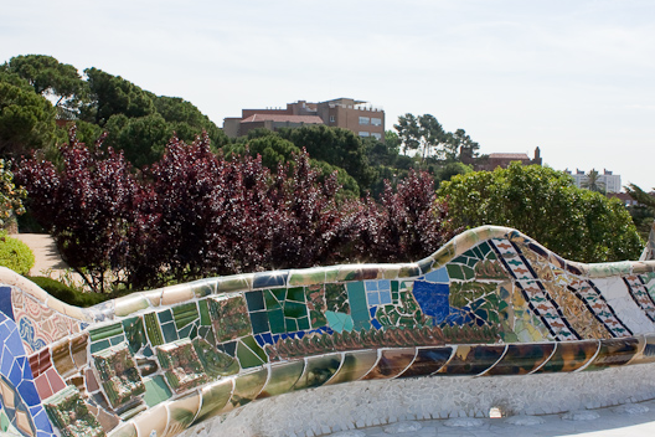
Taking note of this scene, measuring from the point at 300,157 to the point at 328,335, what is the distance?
6.35 metres

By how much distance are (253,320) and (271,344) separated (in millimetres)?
171

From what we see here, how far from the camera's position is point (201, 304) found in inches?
151

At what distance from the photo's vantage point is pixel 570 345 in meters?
4.69

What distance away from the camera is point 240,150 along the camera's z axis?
33.5 m

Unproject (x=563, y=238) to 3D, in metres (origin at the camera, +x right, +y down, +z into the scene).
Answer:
(4.32, 0.37, 12.87)

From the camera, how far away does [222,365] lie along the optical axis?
3.80 metres

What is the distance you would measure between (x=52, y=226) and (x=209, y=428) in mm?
5533

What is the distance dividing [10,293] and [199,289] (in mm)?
1192

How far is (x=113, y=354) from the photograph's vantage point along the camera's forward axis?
3.28 m

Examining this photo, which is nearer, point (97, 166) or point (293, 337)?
point (293, 337)

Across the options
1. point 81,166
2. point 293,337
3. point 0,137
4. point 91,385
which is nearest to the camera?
point 91,385

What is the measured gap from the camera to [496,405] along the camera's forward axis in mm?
4686

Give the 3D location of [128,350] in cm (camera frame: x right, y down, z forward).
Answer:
(-96, 64, 337)

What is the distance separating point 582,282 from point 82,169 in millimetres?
5840

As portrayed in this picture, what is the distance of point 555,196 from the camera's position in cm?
1285

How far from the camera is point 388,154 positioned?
76.3 metres

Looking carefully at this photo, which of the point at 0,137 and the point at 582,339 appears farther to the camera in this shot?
the point at 0,137

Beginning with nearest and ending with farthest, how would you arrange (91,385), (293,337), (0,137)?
(91,385)
(293,337)
(0,137)

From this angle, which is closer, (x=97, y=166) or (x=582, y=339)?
(x=582, y=339)

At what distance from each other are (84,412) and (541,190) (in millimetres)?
11075

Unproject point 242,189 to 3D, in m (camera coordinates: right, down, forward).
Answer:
(-0.98, -0.34, 8.01)

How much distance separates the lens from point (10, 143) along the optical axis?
957 inches
